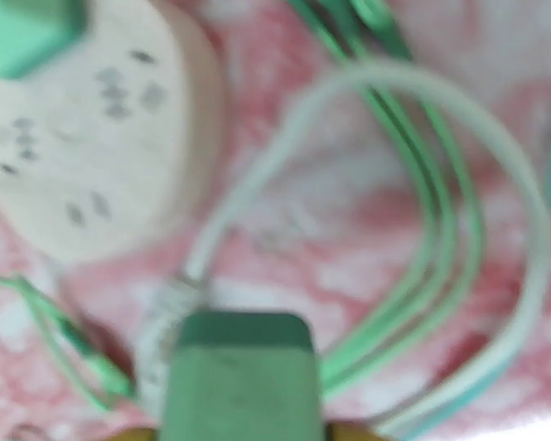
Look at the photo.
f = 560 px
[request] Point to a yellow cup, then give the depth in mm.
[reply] I don't see any yellow cup in this image.
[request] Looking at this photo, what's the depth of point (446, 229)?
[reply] 162 millimeters
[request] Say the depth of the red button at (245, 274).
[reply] I can't see the red button here.
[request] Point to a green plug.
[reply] (239, 414)
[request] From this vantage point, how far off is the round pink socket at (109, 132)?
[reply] 173 millimeters
